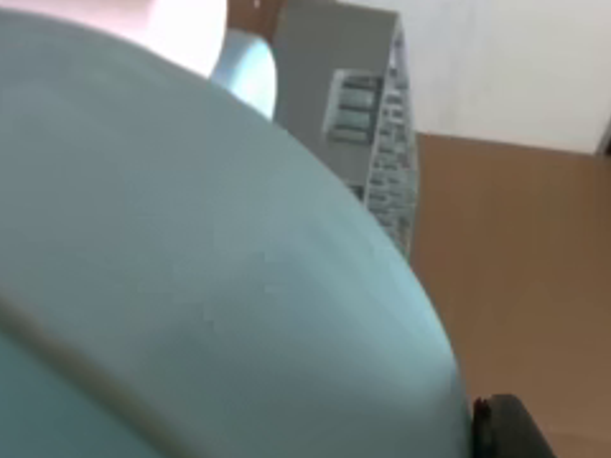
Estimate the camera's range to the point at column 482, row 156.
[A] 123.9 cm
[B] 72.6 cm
A
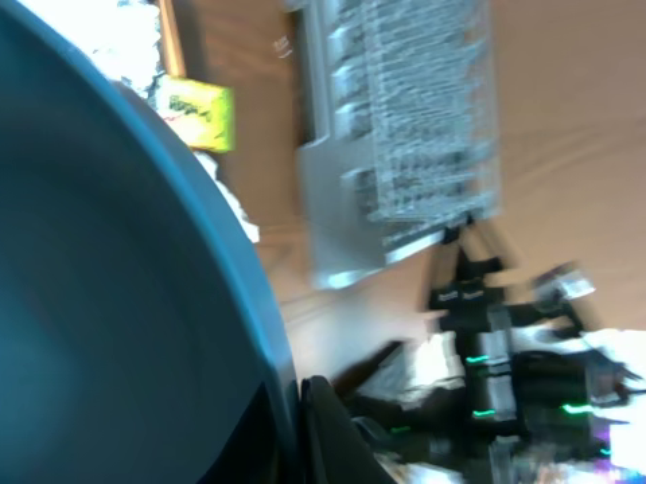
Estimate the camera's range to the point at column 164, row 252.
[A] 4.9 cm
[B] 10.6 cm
B
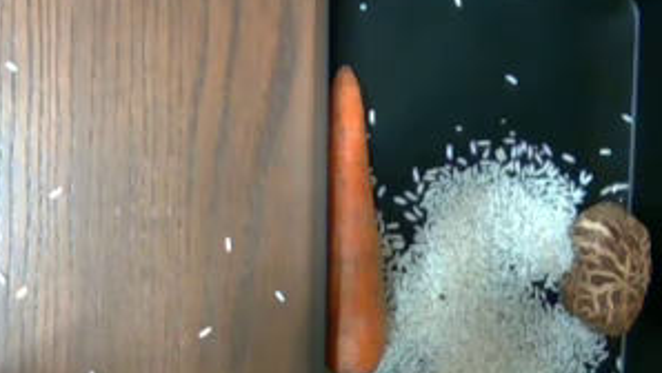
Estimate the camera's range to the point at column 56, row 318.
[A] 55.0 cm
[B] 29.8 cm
B
